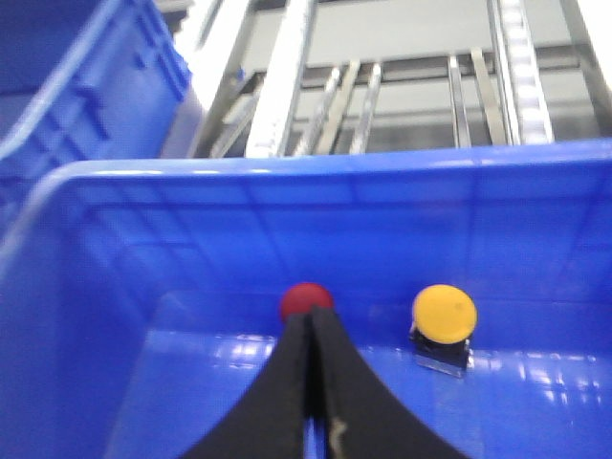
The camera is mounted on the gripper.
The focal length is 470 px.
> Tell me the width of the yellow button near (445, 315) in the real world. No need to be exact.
~0.04 m
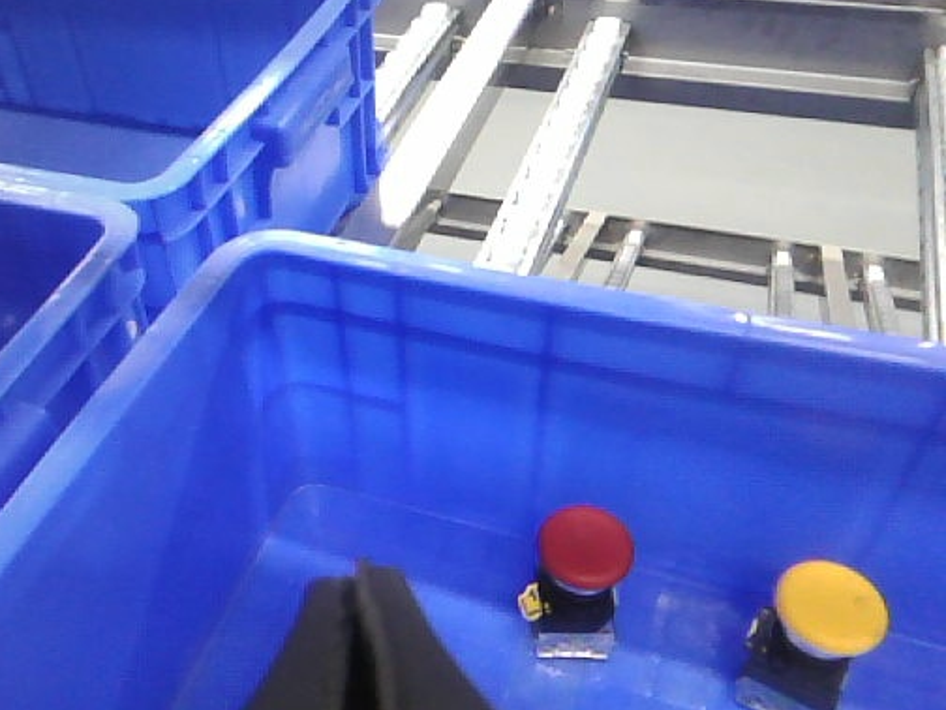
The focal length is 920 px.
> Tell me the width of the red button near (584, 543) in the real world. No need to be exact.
~0.04 m
